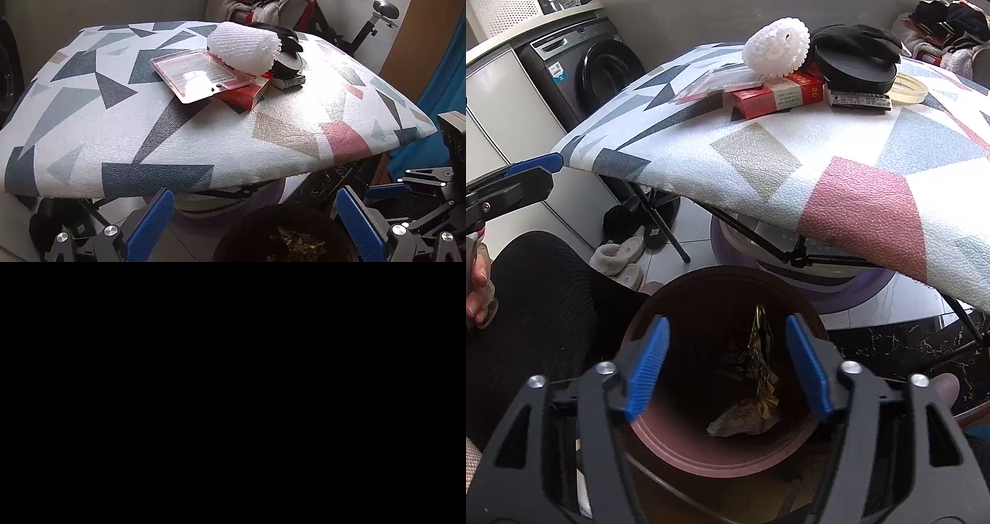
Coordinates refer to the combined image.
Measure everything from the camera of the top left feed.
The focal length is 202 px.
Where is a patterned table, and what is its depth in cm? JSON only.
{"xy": [189, 142], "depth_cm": 21.0}
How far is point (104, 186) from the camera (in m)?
0.151
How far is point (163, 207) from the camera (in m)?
0.096
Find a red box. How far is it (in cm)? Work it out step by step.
Pixel: (246, 94)
Edges: (243, 87), (252, 108)
Span in the image = √((252 - 243)² + (108 - 87)²) = 23 px
Real span ≈ 3.1 cm
Distance from the camera = focal length · real span / span in the image = 202 · 3.1 / 23 = 27.2 cm
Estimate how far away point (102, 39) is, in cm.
38.3
